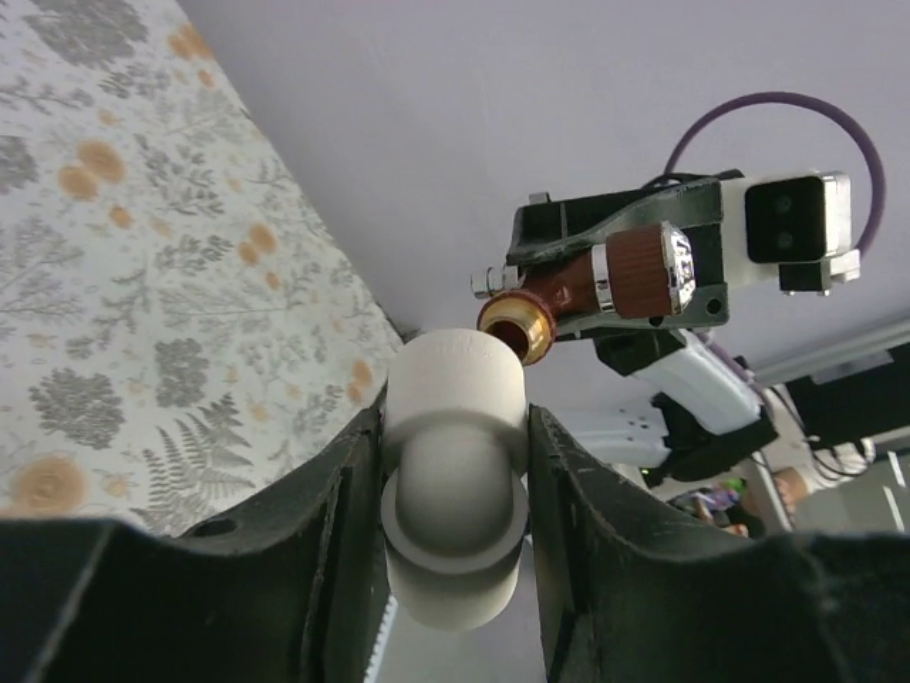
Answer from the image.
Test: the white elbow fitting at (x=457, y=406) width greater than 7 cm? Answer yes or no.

No.

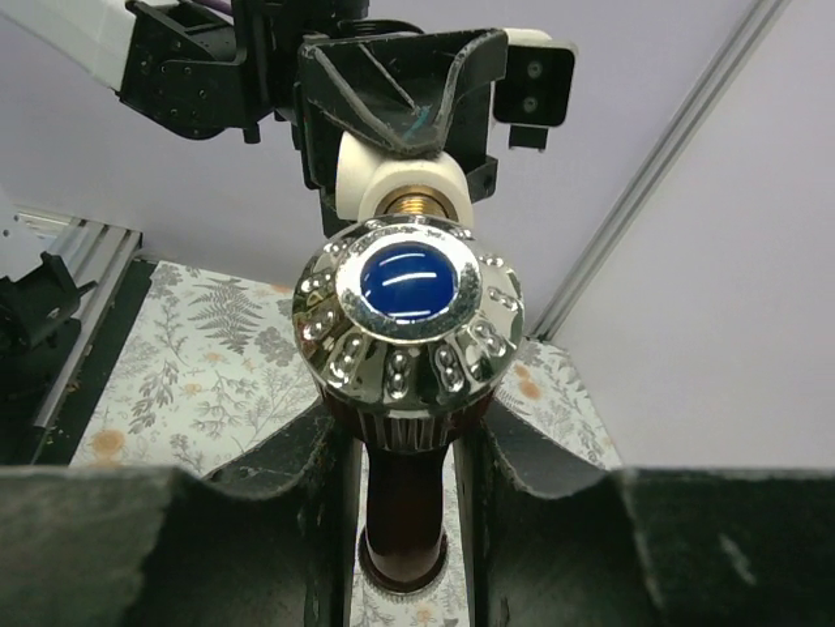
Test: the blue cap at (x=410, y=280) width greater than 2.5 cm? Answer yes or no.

No.

